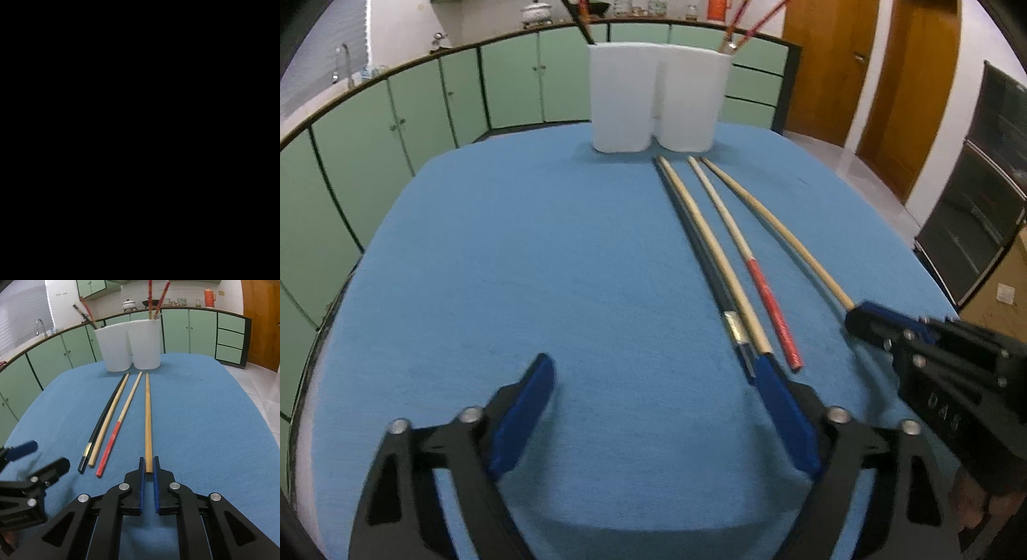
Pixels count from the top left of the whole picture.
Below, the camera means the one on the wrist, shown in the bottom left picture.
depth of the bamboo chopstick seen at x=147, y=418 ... 17.3 centimeters.
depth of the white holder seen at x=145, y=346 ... 26.0 centimeters.
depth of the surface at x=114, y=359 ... 29.4 centimeters.
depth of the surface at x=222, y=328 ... 110.4 centimeters.
